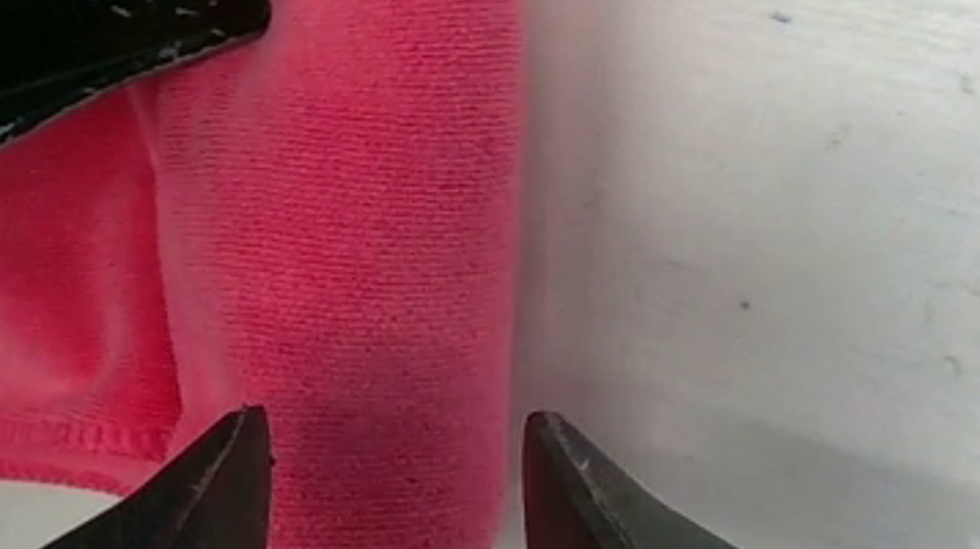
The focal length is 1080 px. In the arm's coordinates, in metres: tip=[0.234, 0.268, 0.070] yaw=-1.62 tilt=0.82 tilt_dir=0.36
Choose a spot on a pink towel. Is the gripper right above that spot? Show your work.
Pink towel: at (275, 223)
Where the gripper would land: (468, 393)
Gap right in the image ≈ -0.029 m
Gap up in the image ≈ 0.028 m
Image right, in the arm's axes = (cos(yaw), sin(yaw)) = (cos(-1.62), sin(-1.62)) = (-0.049, -0.999)
Image up, in the arm's axes = (-sin(yaw), cos(yaw)) = (0.999, -0.049)
Move = gap right × image right + gap up × image up = -0.029 × (-0.049, -0.999) + 0.028 × (0.999, -0.049) = (0.029, 0.028) m
New position = tip + move = (0.234, 0.268) + (0.029, 0.028) = (0.263, 0.296) m
Distance to move = √(0.029² + 0.028²) = 0.040 m
Lined up (within 0.02 m)? 0.040 ≥ 0.02, so no
